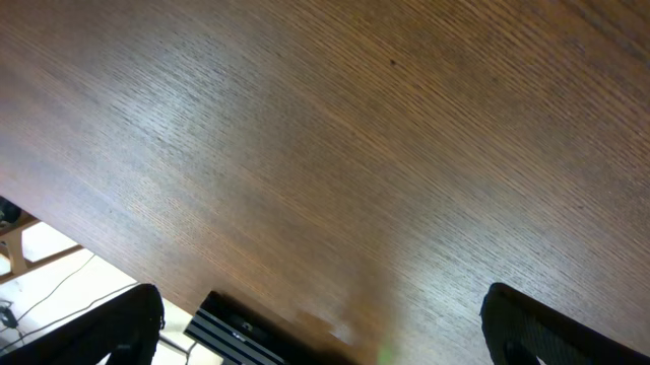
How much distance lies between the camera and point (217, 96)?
0.212 metres

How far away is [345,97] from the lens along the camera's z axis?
0.623ft

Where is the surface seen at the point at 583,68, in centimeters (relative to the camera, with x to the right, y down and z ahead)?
(12.0, -5.4, 15.3)

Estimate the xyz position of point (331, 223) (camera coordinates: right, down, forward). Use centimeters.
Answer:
(0.3, 2.9, 23.7)

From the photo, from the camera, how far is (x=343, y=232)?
0.781 ft

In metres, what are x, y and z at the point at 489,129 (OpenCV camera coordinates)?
(0.087, -0.029, 0.177)

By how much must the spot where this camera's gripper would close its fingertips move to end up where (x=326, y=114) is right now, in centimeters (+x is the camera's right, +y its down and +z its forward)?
(0.1, -7.5, 10.3)

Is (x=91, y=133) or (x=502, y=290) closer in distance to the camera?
(x=502, y=290)

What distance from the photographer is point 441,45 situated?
16.4 centimetres

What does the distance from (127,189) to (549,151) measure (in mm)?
306

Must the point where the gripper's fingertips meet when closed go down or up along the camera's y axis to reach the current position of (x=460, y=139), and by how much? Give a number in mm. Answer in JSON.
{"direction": "up", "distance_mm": 58}

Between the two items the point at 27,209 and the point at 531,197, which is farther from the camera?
the point at 27,209

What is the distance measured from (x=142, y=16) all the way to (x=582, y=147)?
26.0cm

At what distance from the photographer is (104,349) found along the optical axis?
7.1 centimetres

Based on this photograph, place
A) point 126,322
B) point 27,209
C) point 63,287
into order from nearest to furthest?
point 126,322 → point 27,209 → point 63,287

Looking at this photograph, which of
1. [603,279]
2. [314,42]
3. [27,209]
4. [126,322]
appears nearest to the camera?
[126,322]

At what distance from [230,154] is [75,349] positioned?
0.580 ft

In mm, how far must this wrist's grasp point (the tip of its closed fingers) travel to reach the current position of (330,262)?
163

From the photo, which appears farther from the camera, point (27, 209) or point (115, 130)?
point (27, 209)

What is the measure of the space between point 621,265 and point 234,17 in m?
0.269

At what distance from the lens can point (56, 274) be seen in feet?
5.133

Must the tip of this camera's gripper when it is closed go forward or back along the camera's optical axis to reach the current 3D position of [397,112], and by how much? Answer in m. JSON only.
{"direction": "forward", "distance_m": 0.091}

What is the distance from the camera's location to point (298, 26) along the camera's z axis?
0.583ft

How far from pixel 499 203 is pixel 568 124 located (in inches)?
2.18

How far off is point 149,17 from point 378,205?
0.183 m

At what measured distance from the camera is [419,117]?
0.184m

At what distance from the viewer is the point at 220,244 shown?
280 mm
